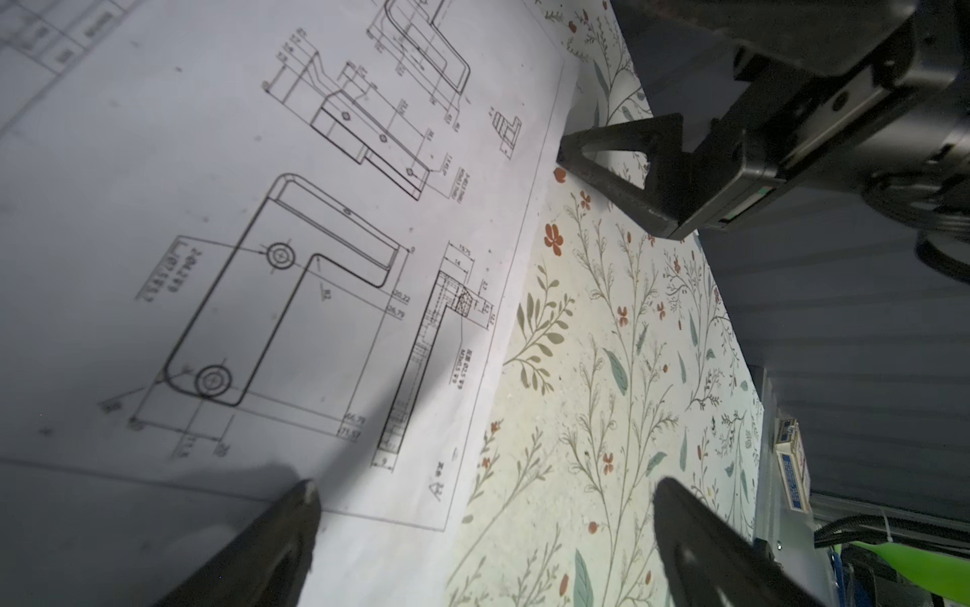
Relative to where the gripper currently aims, the drawing sheet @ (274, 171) lies 6 centimeters to the left and 8 centimeters up.
The approach-axis offset between the TCP and the drawing sheet is 5 centimeters.
